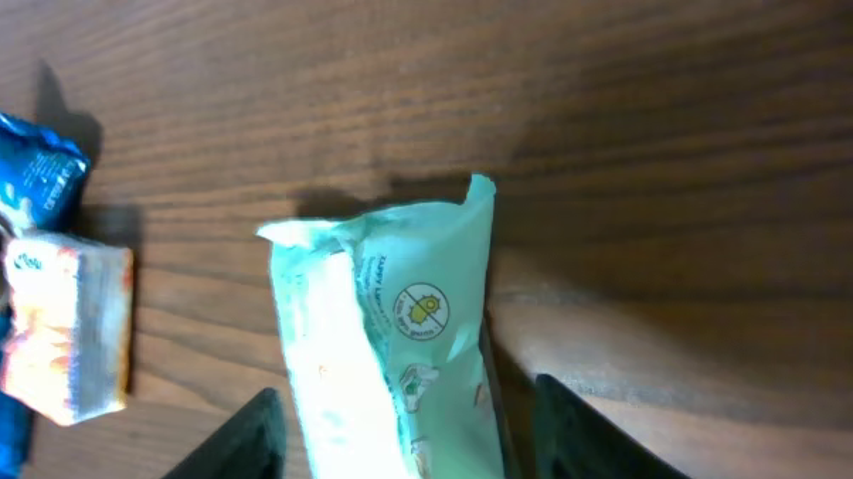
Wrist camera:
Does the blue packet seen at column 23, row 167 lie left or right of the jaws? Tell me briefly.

Pretty sure it's left.

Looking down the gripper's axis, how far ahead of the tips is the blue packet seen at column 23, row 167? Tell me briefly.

Estimated 0.122 metres.

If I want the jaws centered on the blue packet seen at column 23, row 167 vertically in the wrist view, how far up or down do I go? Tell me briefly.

Estimate: 0.023 metres up.

